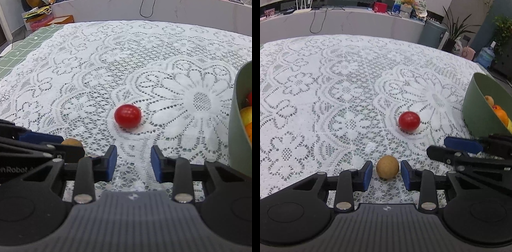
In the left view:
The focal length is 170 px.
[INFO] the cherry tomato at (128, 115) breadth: 3.4 cm
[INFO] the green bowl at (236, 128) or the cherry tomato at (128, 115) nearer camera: The green bowl
